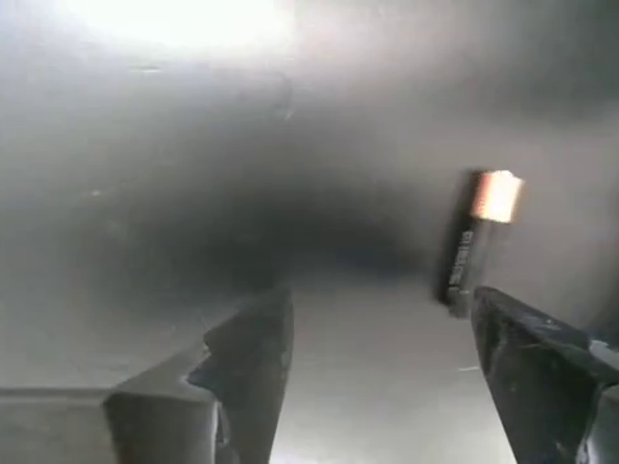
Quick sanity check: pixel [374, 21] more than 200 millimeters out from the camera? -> No
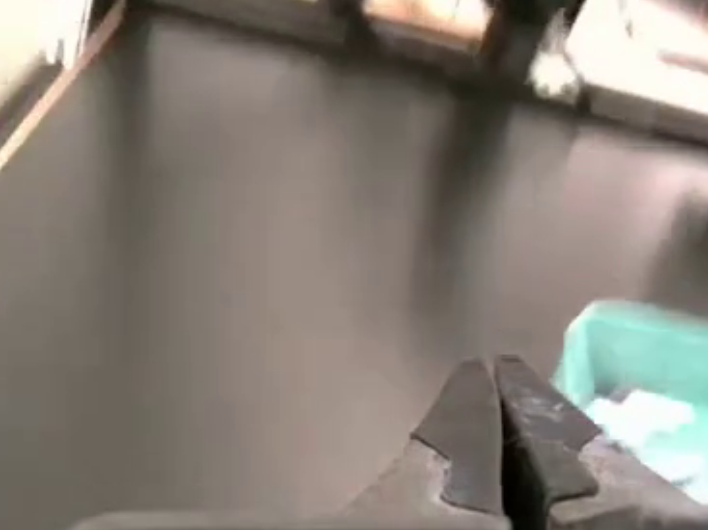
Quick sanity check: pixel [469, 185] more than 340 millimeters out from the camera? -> Yes
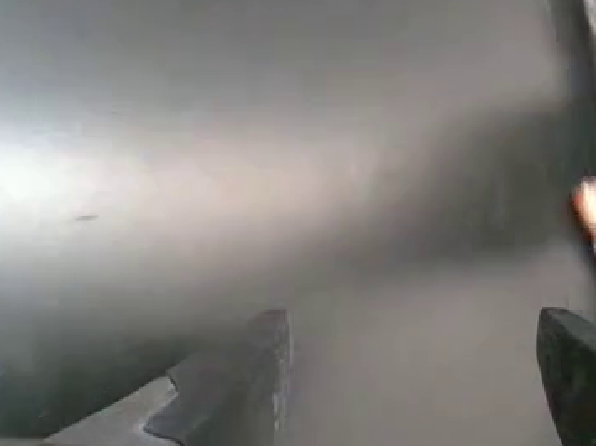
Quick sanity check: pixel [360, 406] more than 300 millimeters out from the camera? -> No
